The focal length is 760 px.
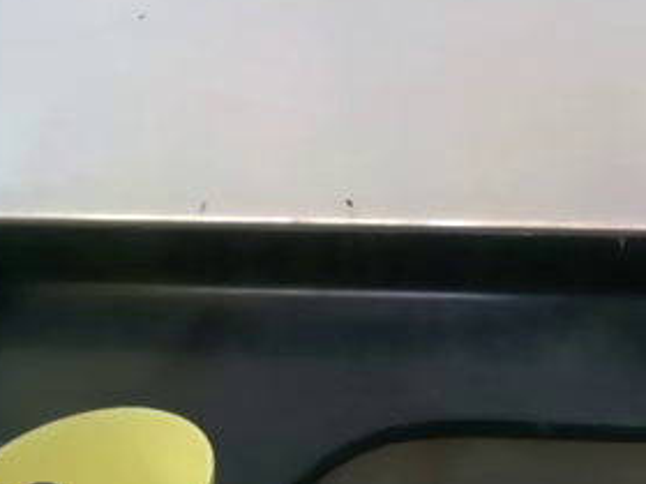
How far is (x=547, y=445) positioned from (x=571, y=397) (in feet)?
0.107

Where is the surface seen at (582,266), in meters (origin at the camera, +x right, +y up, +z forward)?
(0.173, -0.016, 0.483)

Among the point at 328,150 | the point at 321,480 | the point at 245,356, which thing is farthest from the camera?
the point at 328,150

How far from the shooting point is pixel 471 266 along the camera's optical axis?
0.497 meters

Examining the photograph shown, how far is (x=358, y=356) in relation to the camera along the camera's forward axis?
1.448 ft

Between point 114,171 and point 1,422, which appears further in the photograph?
point 114,171

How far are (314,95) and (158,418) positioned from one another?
27.6 cm

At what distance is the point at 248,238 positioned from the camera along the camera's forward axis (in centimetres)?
51.9

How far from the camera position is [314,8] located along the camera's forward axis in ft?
1.546

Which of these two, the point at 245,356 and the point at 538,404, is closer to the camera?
the point at 538,404

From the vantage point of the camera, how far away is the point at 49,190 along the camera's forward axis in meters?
0.548

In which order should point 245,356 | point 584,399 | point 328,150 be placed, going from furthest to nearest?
point 328,150
point 245,356
point 584,399

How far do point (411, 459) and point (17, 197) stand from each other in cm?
33.8

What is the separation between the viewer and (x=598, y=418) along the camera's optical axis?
0.365 metres

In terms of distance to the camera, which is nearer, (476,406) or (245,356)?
(476,406)

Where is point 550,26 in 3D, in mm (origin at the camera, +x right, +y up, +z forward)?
(138, 131, 449)

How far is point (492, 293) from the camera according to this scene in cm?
49.9

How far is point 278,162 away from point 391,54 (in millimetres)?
103

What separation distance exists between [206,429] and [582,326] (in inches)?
9.12

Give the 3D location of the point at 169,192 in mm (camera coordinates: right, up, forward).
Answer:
(-100, 33, 534)

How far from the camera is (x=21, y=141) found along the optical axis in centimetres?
53.8

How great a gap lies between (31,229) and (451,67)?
11.80 inches

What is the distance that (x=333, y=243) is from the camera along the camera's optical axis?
1.673ft
